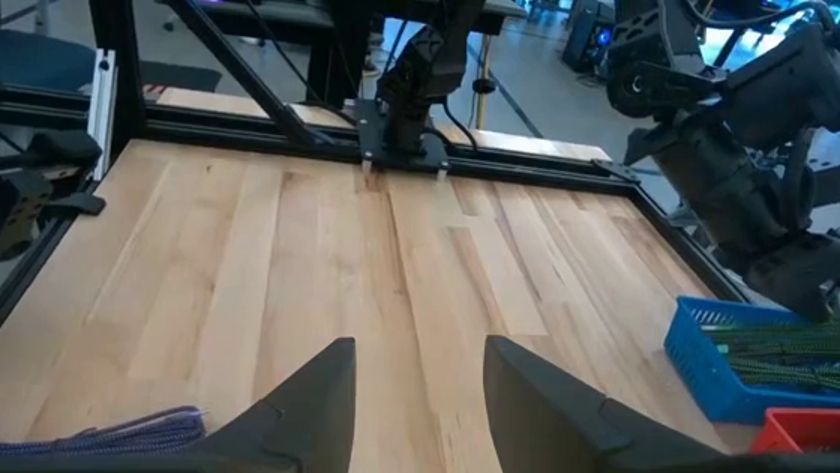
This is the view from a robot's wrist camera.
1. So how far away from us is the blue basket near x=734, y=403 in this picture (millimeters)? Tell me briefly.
It's roughly 398 millimeters from the lens.
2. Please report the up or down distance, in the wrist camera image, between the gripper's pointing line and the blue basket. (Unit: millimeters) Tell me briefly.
183 millimeters down in the tool frame.
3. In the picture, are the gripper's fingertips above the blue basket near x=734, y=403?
Yes.
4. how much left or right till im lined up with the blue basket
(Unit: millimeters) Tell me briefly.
It comes to 282 millimeters to the right.
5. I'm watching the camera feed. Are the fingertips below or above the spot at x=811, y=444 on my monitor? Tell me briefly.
In the frame, the fingertips are above the spot at x=811, y=444.
